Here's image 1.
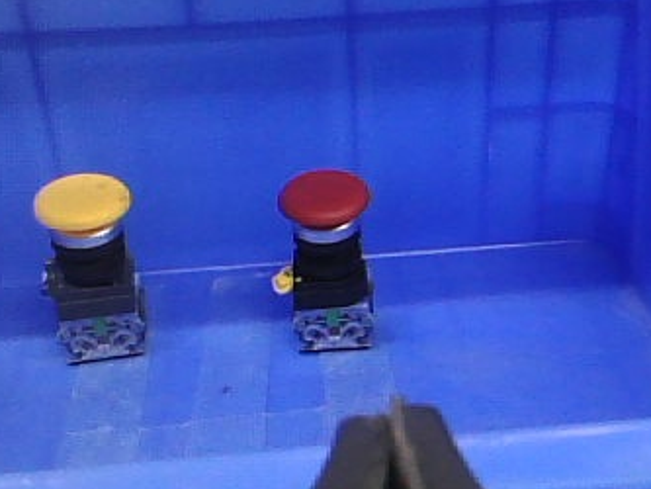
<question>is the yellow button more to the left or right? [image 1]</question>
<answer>left</answer>
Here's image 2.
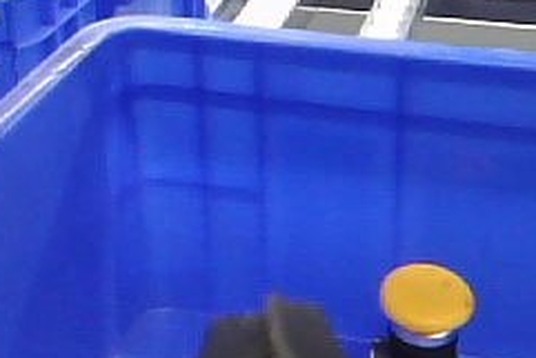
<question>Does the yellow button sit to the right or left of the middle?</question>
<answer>right</answer>
